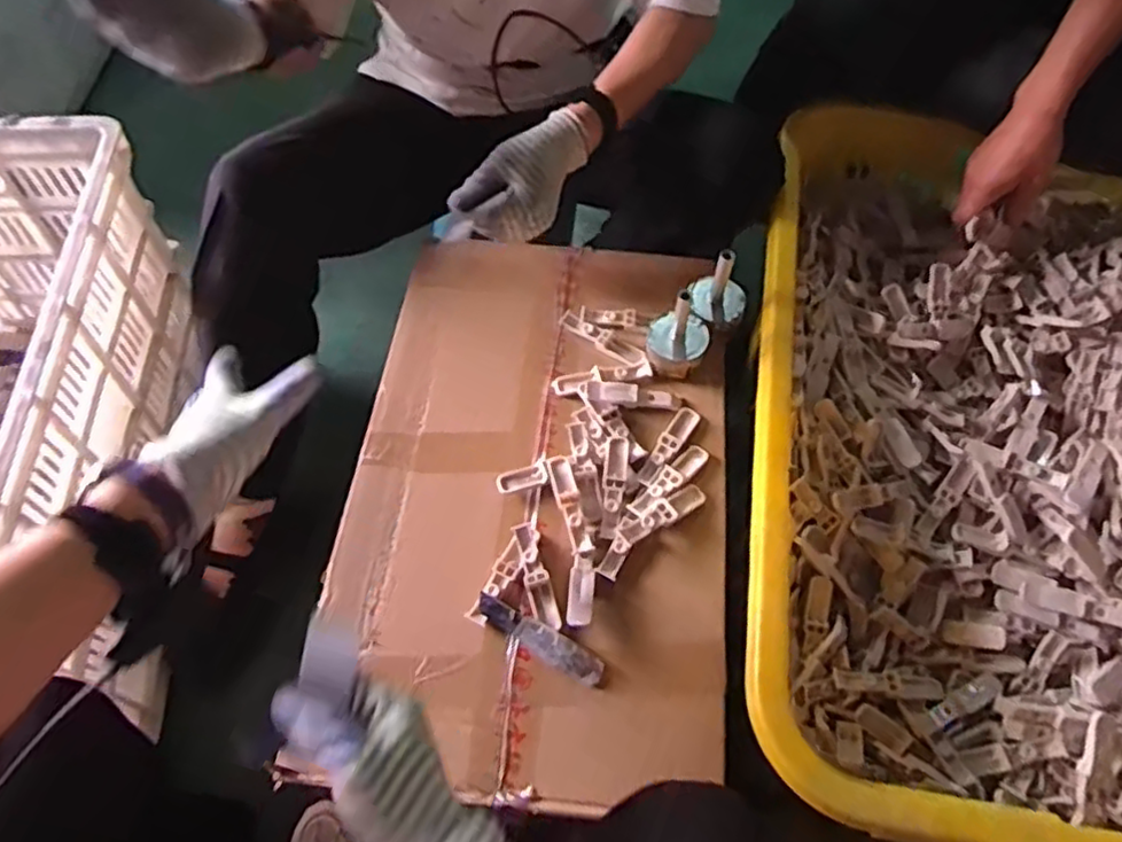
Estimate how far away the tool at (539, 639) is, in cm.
68.6
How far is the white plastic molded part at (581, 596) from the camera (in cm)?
69.8
